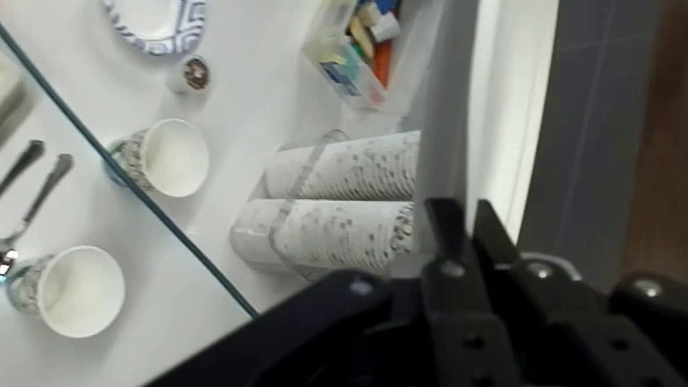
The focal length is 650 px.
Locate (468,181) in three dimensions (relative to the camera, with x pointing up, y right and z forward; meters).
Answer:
(0.003, 0.030, 0.156)

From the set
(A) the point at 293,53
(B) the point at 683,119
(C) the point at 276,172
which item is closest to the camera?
(B) the point at 683,119

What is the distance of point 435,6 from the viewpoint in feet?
3.987

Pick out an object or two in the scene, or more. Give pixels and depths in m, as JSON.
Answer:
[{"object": "patterned dish", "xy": [188, 2], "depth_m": 0.861}]

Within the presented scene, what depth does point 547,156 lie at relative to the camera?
2.905ft

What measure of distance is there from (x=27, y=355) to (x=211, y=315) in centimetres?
25.2

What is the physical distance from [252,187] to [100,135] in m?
0.252

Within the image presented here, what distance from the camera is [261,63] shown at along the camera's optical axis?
0.993 meters

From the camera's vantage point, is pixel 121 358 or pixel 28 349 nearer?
pixel 28 349

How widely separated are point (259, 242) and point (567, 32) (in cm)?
57.1

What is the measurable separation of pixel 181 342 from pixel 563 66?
0.672m

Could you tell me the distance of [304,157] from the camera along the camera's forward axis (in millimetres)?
955

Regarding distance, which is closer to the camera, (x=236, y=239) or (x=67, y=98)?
(x=67, y=98)

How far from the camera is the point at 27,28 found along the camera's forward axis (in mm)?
714

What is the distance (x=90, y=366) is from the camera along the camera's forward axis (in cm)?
76.2

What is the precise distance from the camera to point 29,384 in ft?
2.326

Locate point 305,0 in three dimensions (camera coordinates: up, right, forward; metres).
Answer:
(0.320, -0.064, 1.073)

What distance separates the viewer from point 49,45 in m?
0.734
